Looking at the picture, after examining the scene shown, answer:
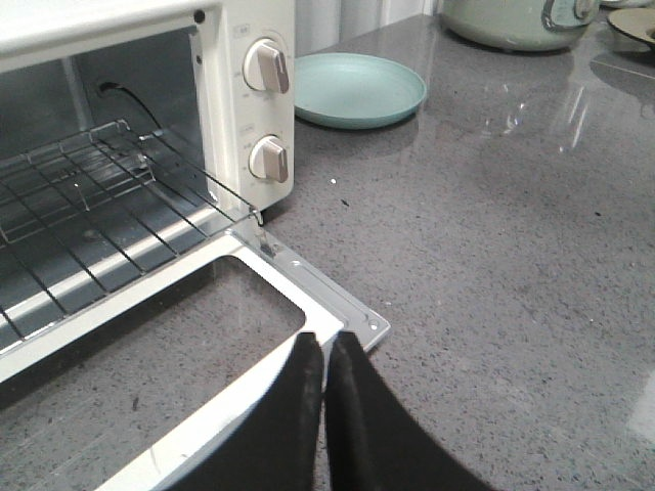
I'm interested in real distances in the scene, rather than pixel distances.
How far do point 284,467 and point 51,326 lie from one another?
293 millimetres

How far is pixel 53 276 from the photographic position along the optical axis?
34.9 cm

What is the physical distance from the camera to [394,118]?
59.6 cm

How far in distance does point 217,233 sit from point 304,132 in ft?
0.83

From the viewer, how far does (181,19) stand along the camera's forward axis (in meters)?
0.29

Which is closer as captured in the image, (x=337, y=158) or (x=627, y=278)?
(x=627, y=278)

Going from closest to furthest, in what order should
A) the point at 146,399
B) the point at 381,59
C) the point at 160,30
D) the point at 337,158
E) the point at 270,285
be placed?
the point at 160,30, the point at 146,399, the point at 270,285, the point at 337,158, the point at 381,59

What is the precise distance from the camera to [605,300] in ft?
1.32

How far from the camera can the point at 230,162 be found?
37.9cm

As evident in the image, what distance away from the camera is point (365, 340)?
31.8 centimetres

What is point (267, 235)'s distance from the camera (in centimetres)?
38.3

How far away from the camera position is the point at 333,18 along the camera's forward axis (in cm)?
82.1

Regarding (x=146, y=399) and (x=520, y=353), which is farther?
(x=520, y=353)

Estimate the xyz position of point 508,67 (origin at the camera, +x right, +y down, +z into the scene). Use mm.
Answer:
(273, -240, 771)

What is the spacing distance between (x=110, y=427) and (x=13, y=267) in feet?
0.47

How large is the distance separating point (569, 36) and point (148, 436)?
0.82 metres

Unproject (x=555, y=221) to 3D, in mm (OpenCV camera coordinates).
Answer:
(215, -4, 480)
